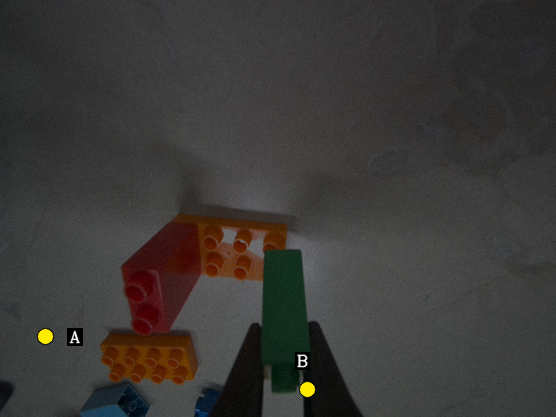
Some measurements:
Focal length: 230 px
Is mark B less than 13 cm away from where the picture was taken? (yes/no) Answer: Yes.
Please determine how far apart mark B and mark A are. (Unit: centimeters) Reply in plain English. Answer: Around 22.6 cm, point to point.
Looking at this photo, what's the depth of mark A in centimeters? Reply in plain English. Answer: Roughly 18.9 cm from the viewpoint.
